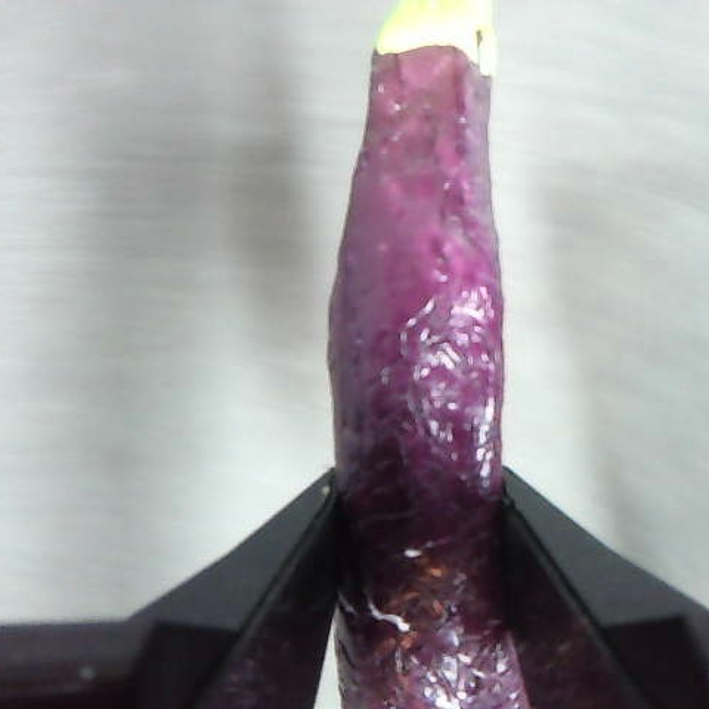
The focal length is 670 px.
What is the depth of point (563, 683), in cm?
9.0
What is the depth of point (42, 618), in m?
0.288
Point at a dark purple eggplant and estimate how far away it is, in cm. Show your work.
Location: (420, 399)
Endpoints: (329, 362), (502, 352)
Size in pixels = sqrt((502 - 329)^2 + (362 - 352)^2) = 173 px
Real size: about 2.9 cm
Distance = focal length * real size / size in pixels = 670 * 2.9 / 173 = 11.2 cm
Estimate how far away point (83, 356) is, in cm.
31.7
